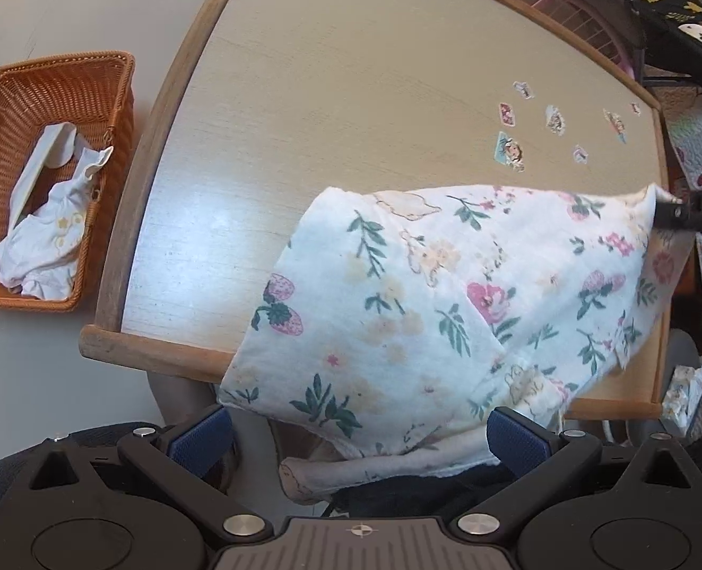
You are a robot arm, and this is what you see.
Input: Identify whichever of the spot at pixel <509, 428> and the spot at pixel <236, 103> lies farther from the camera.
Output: the spot at pixel <236, 103>
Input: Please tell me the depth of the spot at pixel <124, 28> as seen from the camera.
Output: 61.2 cm
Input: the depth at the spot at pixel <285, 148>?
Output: 22.5 cm
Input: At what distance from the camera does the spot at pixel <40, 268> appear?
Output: 45.9 cm
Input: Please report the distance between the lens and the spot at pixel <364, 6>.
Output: 25.1 cm
